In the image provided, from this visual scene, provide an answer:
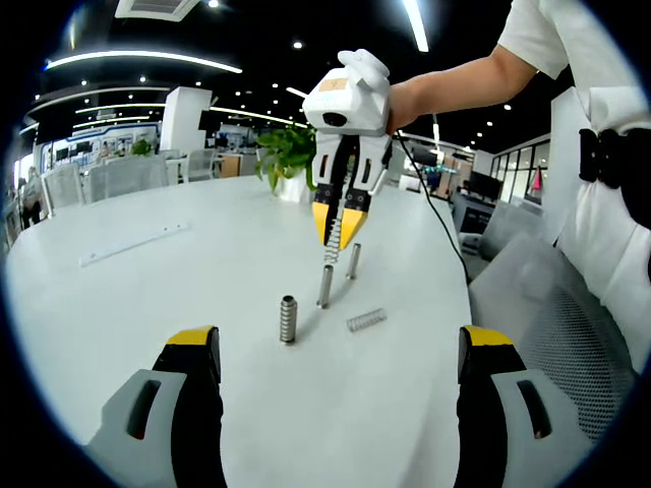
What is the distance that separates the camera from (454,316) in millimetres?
276

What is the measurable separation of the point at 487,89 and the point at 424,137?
253.65 inches

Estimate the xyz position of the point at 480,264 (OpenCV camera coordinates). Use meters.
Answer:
(1.053, 0.193, 1.286)

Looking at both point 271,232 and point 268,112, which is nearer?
point 271,232

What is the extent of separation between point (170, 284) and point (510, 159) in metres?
6.401

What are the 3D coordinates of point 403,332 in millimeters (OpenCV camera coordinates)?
(86, 118, 239)

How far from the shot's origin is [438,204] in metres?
1.273

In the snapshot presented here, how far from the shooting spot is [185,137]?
418.4cm

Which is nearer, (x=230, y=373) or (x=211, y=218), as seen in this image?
(x=230, y=373)

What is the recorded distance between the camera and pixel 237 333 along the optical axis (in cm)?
19.8

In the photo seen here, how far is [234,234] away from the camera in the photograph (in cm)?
42.5

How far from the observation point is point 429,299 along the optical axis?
0.315 meters

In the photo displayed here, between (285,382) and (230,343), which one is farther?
(230,343)

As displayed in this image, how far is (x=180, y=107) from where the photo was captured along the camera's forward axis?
371.3 centimetres

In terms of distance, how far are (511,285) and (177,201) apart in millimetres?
888

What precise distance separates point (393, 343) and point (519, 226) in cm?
166.0

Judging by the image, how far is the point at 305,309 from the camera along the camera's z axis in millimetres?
258

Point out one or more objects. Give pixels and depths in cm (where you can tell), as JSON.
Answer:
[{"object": "green plant", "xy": [285, 151], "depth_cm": 64.8}, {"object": "white power strip", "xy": [133, 244]}, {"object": "loose spring", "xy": [367, 320], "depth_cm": 25.1}]
